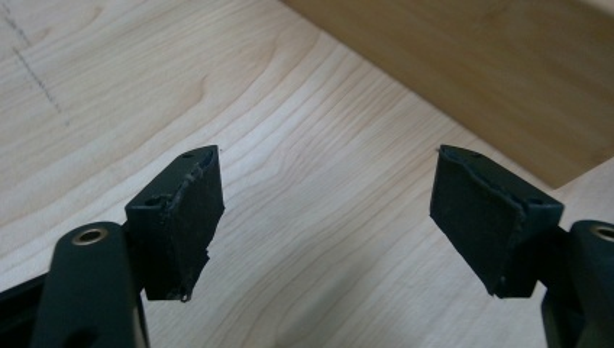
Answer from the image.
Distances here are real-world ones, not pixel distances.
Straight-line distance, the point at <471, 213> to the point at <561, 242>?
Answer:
Approximately 2.0 centimeters
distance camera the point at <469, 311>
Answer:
Approximately 12.4 centimeters
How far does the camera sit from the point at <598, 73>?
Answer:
Approximately 10.9 centimeters
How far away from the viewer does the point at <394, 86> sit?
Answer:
Approximately 17.8 centimeters
